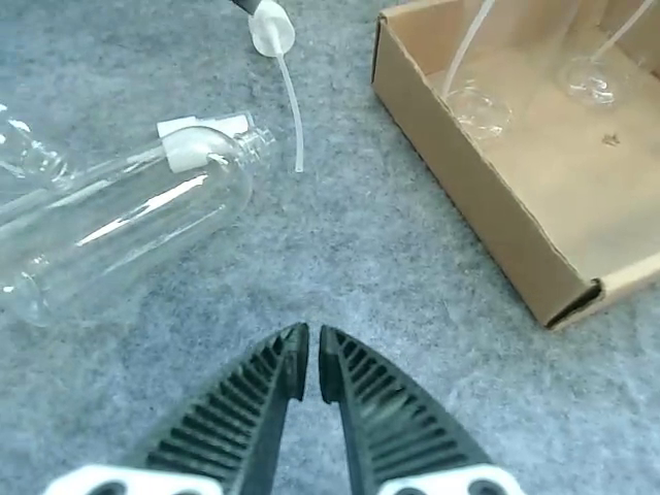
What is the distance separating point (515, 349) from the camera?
178mm

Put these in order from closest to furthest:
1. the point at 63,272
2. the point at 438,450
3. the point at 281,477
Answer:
the point at 438,450 → the point at 281,477 → the point at 63,272

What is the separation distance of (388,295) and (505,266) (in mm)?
49

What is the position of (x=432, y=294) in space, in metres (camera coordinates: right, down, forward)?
(0.037, 0.019, 0.189)

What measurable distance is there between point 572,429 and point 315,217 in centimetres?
12.8

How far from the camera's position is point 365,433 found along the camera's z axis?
0.088 metres

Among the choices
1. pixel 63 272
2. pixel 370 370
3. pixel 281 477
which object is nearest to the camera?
pixel 370 370

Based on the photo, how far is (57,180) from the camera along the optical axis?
21.2cm

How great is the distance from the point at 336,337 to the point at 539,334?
98 millimetres

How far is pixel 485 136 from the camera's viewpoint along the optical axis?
0.230 m

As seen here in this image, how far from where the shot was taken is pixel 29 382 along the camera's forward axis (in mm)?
166

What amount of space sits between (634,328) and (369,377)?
5.29 inches

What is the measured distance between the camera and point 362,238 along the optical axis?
20.1 centimetres

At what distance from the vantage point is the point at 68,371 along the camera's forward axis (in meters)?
0.169

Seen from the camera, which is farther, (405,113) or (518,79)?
(518,79)

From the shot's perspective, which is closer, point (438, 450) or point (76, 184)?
point (438, 450)

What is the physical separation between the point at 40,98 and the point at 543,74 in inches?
10.42

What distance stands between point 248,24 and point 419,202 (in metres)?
0.155

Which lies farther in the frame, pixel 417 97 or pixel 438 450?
pixel 417 97

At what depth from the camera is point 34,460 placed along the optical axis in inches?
6.05

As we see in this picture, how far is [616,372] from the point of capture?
0.175 meters

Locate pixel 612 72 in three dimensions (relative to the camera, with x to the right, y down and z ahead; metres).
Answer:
(0.149, -0.097, 0.257)

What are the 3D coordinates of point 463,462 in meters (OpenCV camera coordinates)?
(0.021, 0.037, 0.081)
